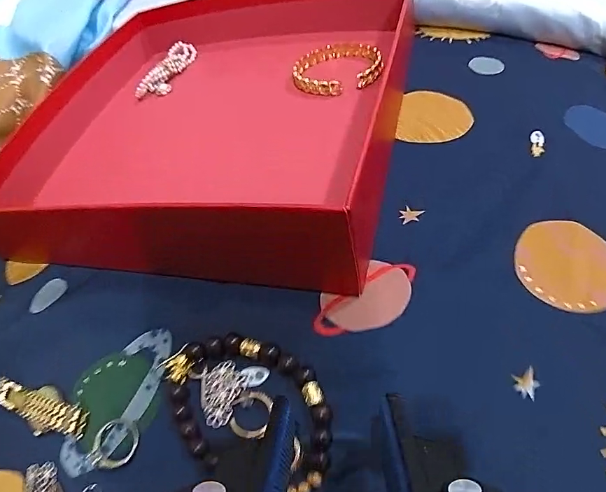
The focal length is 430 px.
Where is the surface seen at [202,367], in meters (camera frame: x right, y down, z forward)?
(-0.040, 0.046, 0.161)

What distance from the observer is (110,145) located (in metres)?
0.280

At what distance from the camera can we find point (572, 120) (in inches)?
8.40

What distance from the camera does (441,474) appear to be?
0.076 metres

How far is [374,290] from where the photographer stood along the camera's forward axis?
166 millimetres

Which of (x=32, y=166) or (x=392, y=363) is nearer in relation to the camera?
(x=392, y=363)

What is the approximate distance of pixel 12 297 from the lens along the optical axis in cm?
21.2

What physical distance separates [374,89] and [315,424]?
0.198m

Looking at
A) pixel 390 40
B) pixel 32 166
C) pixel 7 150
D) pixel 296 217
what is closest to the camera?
pixel 296 217

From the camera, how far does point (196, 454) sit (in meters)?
0.140

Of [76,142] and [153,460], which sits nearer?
[153,460]

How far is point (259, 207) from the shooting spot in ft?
0.444

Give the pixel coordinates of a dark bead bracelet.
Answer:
(196, 357)

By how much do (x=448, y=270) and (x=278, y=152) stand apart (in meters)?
0.114

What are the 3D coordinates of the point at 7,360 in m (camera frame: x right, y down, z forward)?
(-0.158, 0.054, 0.185)

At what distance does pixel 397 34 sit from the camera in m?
0.198

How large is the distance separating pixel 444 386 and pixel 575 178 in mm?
131

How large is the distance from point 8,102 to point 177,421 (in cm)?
32.1
